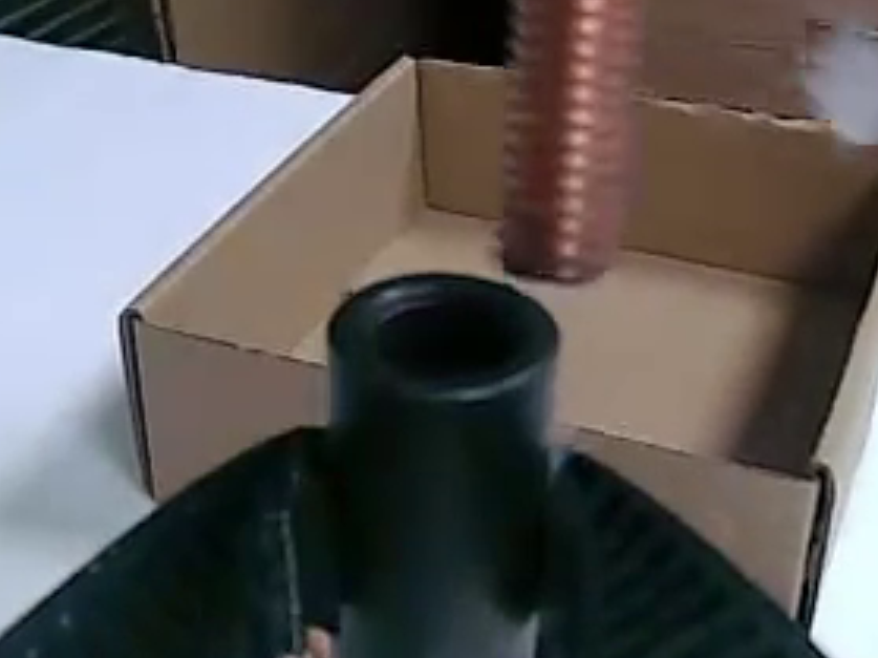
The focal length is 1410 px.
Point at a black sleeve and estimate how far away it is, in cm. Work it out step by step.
Pixel: (445, 511)
Edges: (335, 500), (555, 500)
Apparent size = 555 − 335 = 220 px
Real size ≈ 2.0 cm
Depth = focal length × real size / apparent size = 1410 × 2.0 / 220 = 12.8 cm
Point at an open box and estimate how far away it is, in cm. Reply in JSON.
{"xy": [231, 373], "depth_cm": 30.3}
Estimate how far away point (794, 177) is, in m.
0.399
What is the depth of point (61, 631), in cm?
10.5
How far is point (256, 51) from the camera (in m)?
1.403
